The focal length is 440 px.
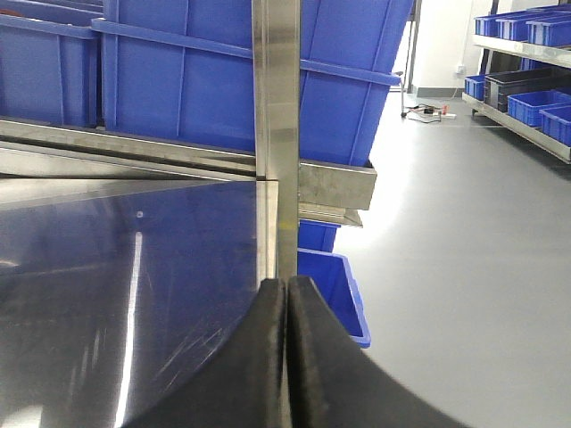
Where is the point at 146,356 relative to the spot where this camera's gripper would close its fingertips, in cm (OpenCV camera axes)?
(-10.1, 8.5, 20.6)

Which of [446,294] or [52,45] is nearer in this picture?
[52,45]

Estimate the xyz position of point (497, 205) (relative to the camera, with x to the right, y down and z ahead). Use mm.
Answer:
(1203, 32, 2515)

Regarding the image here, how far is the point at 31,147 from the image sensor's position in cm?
67.7

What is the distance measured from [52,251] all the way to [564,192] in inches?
115.73

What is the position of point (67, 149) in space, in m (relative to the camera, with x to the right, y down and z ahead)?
(-0.340, -0.079, 0.698)

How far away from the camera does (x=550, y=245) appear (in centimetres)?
209.5

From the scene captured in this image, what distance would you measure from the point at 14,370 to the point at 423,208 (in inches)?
93.37

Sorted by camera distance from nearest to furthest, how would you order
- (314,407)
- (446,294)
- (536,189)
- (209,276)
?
(314,407) → (209,276) → (446,294) → (536,189)

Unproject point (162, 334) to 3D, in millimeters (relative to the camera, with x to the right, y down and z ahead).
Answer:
(-95, 106, 347)

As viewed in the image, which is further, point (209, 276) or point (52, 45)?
point (52, 45)

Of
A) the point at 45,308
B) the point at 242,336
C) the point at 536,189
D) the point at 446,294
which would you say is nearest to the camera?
the point at 242,336

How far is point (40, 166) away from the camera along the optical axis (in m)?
0.674

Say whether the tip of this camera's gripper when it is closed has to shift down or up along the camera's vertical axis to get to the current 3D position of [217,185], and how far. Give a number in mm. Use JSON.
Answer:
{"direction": "up", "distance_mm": 52}

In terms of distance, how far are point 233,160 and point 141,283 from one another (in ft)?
1.058

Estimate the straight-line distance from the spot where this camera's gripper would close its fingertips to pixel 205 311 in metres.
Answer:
0.271

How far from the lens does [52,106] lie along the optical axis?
714 mm

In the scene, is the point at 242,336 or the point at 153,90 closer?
the point at 242,336

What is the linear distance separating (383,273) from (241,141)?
1.298 meters

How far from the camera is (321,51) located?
68.4cm

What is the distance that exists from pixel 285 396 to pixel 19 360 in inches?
7.53

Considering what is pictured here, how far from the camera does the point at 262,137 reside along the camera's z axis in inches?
25.36

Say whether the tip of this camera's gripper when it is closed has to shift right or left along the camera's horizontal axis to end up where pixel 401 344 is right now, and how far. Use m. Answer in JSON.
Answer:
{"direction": "right", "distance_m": 0.391}

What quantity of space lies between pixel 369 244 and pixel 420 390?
0.862m

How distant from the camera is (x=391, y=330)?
5.070ft

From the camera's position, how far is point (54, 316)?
0.364 meters

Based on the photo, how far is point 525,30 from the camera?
332.2 cm
